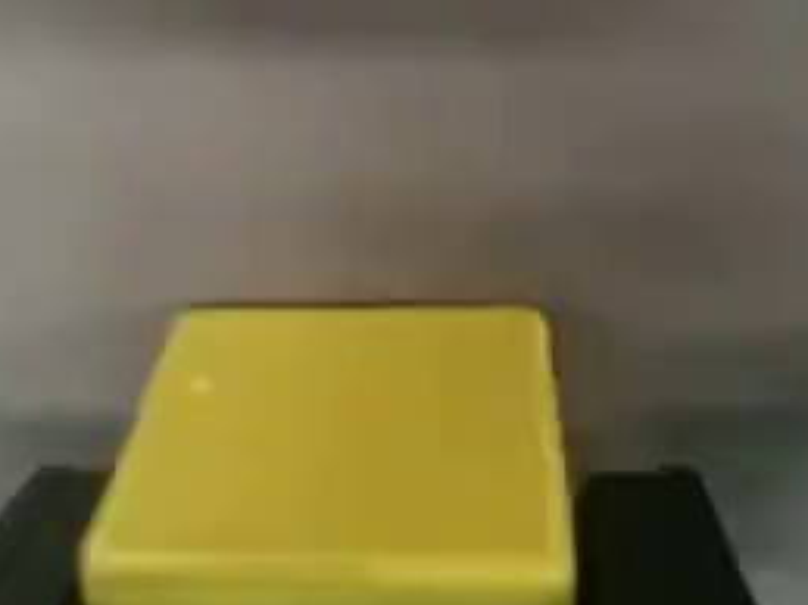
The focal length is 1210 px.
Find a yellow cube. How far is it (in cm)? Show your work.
Position in the image: (326, 566)
Edges: (85, 587), (572, 587)
Span in pixels = 572 - 85 = 487 px
Real span ~ 4.5 cm
Depth = focal length * real span / span in pixels = 1210 * 4.5 / 487 = 11.2 cm
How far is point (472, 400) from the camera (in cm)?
13.6
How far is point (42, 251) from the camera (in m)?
0.159
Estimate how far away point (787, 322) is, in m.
0.163
